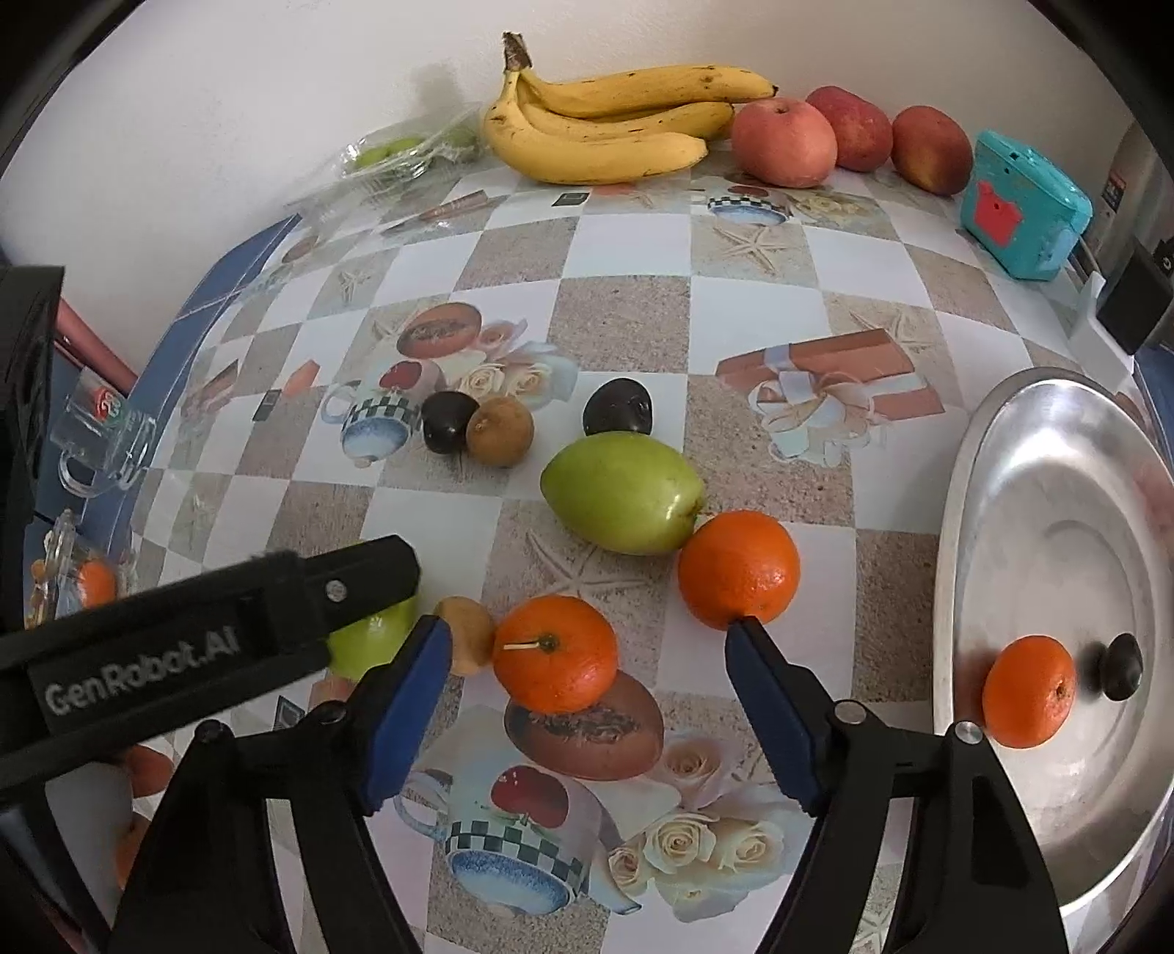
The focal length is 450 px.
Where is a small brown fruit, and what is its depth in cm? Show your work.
Position in the image: (499, 435)
Opposite edges: (500, 396), (500, 467)
Apparent size = 467 - 396 = 71 px
True size ≈ 2.7 cm
Distance = focal length · true size / apparent size = 450 · 2.7 / 71 = 17.1 cm
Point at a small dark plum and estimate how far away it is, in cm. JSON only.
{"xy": [446, 412], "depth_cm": 17.2}
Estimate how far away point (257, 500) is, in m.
0.208
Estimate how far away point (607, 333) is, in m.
0.195
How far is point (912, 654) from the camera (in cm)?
11.9
